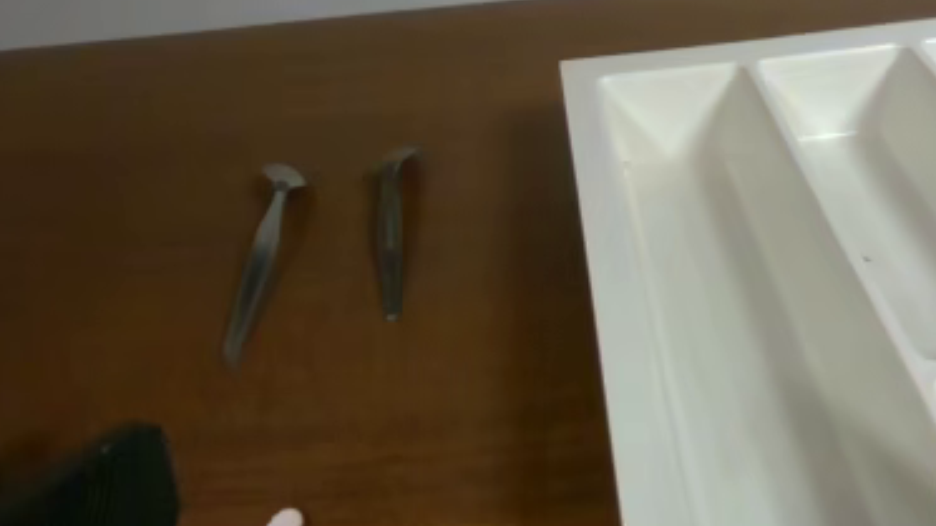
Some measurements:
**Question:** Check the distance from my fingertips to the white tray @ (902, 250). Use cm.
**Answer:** 30.2 cm

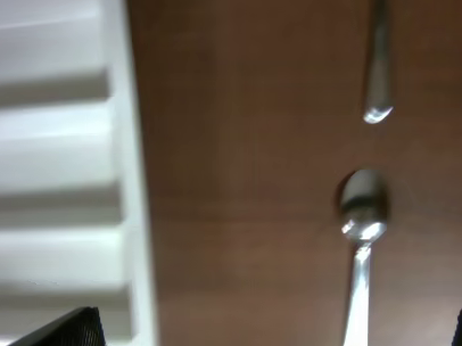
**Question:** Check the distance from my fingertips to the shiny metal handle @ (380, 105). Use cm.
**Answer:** 26.9 cm

